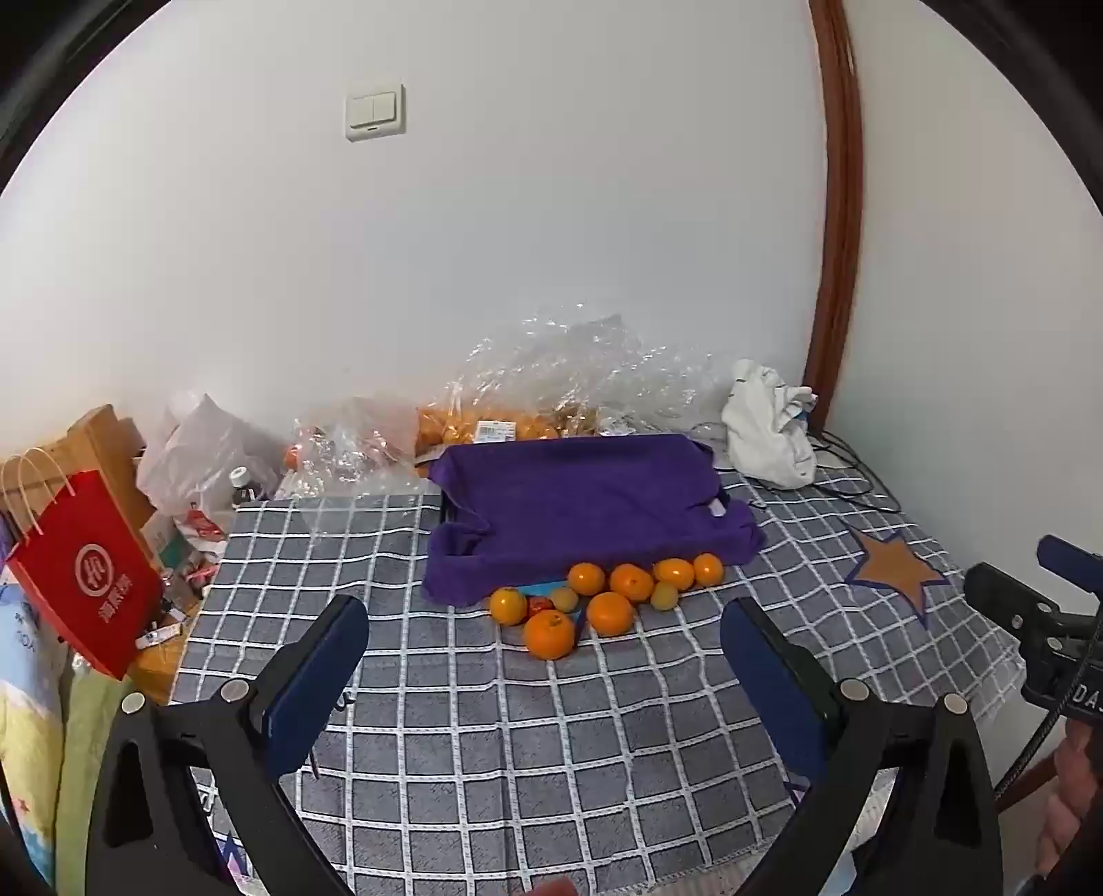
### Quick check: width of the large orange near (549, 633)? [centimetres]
4 cm.

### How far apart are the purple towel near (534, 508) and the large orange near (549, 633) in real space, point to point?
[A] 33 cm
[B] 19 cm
[B]

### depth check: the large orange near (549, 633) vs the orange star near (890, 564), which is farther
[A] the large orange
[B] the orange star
[B]

